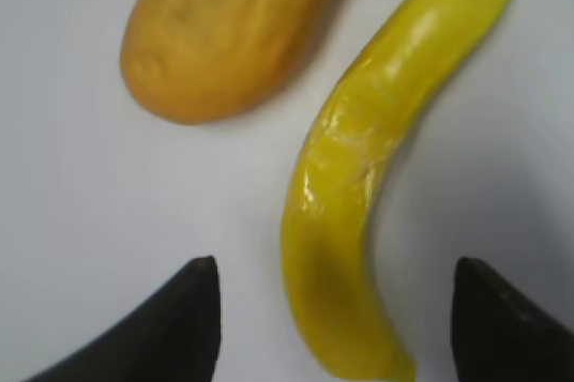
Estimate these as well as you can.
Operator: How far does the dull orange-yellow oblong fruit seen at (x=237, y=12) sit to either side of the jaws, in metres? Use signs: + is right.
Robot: -0.030
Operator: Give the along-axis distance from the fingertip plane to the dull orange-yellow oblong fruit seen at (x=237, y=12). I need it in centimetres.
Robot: 6.5
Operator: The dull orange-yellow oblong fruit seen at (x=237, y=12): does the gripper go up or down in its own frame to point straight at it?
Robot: up
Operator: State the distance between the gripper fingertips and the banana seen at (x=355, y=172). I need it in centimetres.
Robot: 6.6
